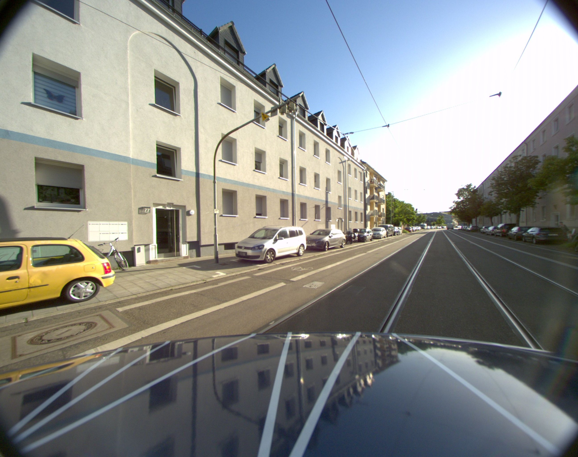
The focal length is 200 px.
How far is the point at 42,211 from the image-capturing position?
6.34m

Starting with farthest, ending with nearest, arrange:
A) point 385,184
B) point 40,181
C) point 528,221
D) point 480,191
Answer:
1. point 480,191
2. point 385,184
3. point 528,221
4. point 40,181

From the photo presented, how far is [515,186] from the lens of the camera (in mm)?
23820

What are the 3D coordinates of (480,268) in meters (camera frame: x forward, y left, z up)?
(8.03, -7.54, -1.48)

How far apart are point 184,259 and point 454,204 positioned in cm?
8168

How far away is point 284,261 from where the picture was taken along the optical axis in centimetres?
1041

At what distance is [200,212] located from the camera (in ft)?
33.3

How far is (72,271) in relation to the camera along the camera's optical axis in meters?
4.29

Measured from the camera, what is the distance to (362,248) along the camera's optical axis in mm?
16852

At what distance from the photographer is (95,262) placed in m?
4.71

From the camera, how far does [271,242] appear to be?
914 cm

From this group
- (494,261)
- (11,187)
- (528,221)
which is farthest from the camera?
(528,221)

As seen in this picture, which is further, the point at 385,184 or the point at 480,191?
the point at 480,191

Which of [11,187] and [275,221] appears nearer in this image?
[11,187]

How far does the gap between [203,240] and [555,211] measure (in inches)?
1400

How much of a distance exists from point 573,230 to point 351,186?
20926 mm

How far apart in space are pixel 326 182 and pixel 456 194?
6421 cm

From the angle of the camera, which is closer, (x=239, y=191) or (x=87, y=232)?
(x=87, y=232)

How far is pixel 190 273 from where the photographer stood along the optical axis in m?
7.69

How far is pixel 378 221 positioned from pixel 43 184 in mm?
44677

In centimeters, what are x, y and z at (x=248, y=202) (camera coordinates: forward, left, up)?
(1264, 257, 172)

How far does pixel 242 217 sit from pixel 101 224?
6389 millimetres

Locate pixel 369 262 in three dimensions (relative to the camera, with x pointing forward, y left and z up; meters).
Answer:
(9.58, -3.73, -1.52)
